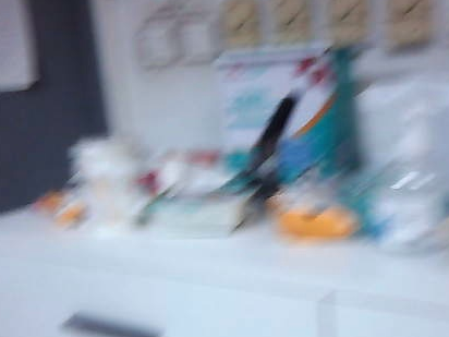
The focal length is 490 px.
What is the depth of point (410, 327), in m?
0.466
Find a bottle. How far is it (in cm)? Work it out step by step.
Location: (408, 201)
Edges: (407, 110), (407, 252)
Apparent size = 252 − 110 = 142 px
Actual size ≈ 15.3 cm
Distance = focal length × actual size ÷ apparent size = 490 × 15.3 ÷ 142 = 52.8 cm
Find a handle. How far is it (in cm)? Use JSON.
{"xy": [87, 324], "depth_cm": 68.2}
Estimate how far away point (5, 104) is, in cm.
137.0
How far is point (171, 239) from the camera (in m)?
0.646
